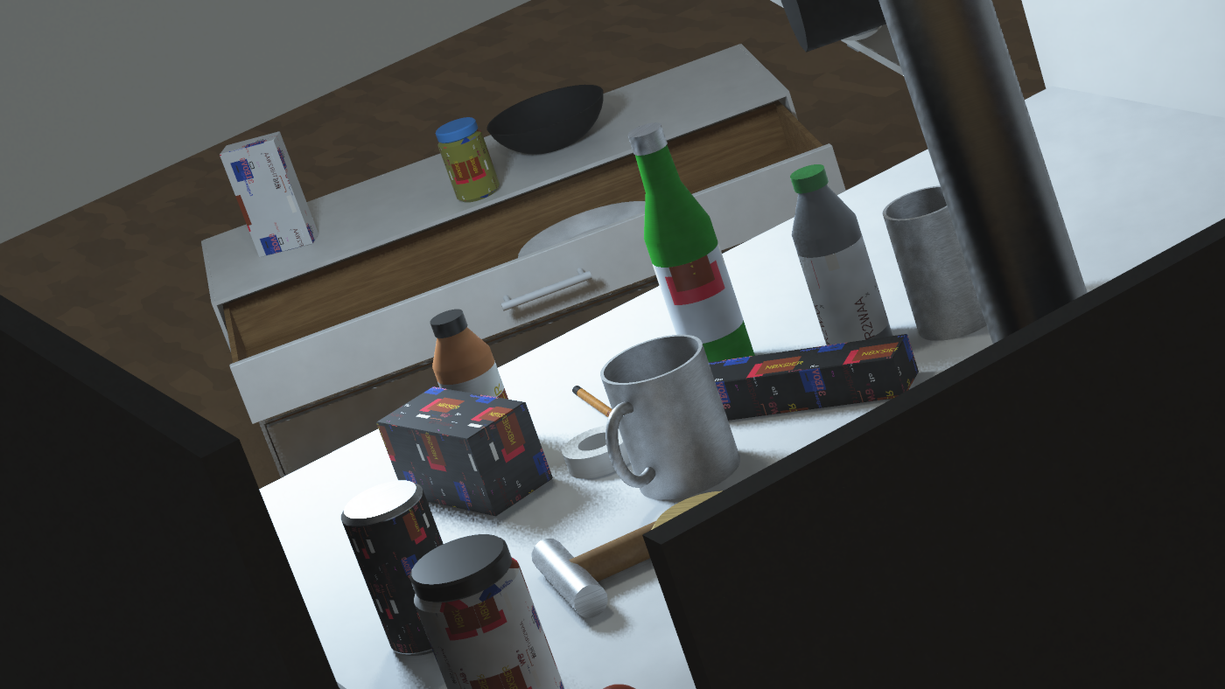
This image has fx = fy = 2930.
Checking: how far is the mug at x=668, y=419 from the point at x=806, y=203?
Answer: The estimated distance from the point at x=806, y=203 to the mug at x=668, y=419 is 0.25 m.
How far does the point at x=806, y=203 lie from the point of view of this shot?
Answer: Looking through the camera, the point at x=806, y=203 is about 2.47 m away.
In the actual world, the bottle at x=687, y=254 is how far from the point at x=403, y=548?
Answer: As the crow flies, the bottle at x=687, y=254 to the point at x=403, y=548 is 0.44 m.
